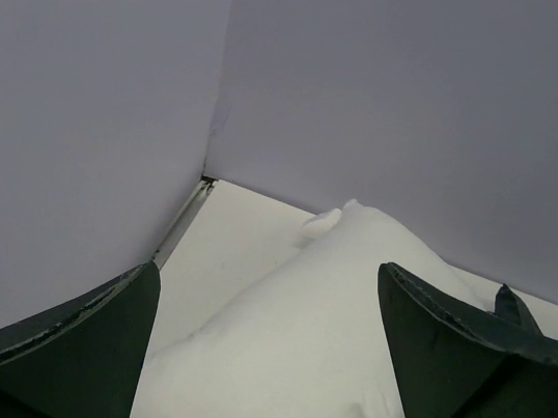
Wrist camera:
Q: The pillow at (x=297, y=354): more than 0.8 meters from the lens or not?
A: Nope
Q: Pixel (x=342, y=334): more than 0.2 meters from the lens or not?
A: Yep
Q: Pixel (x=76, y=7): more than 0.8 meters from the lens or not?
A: Nope
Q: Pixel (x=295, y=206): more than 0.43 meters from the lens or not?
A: Yep
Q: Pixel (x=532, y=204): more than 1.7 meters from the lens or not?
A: Nope
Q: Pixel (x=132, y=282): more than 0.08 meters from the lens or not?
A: Yep
